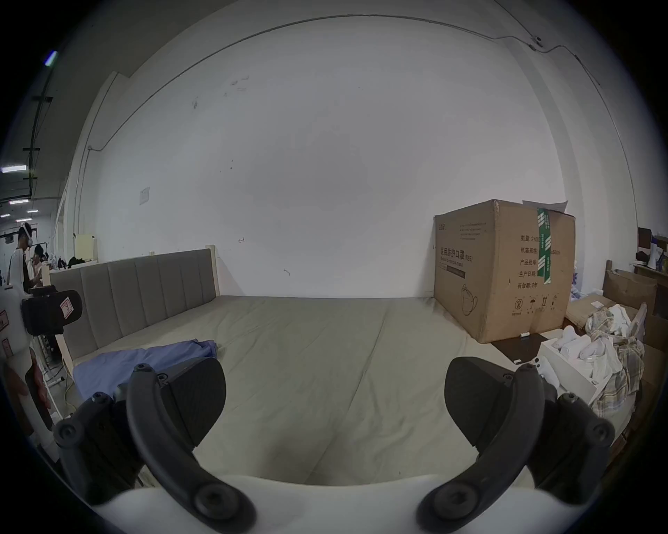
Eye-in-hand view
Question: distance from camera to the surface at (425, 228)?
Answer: 1.098 metres

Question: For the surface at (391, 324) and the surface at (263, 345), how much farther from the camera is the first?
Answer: 0.151 metres

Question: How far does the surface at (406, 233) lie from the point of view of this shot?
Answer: 1.121 metres

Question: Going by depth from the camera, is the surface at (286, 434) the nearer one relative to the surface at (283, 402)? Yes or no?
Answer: yes

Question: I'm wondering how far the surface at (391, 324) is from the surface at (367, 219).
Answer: 0.635 metres

